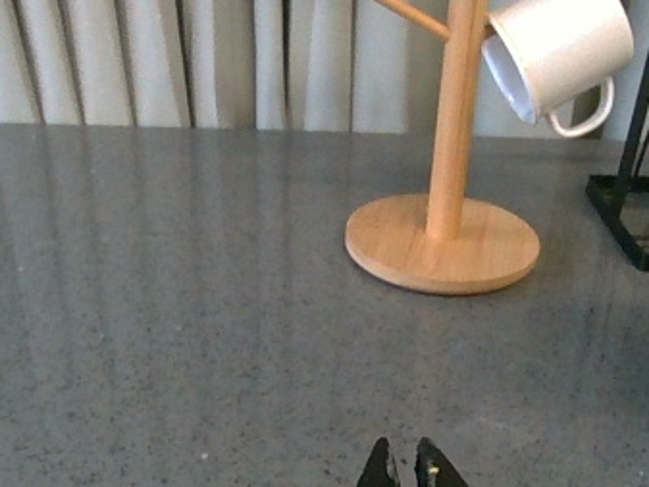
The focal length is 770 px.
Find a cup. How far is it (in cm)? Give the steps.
Position in the image: (561, 41)
Edges: (505, 93), (628, 23)
Apparent size = √((628 - 505)² + (93 - 23)²) = 142 px
Physical size ≈ 8.1 cm
Depth = focal length · physical size / apparent size = 770 · 8.1 / 142 = 43.9 cm
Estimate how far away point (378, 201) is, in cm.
55.4
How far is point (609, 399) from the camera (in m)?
0.387
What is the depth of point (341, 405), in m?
0.375
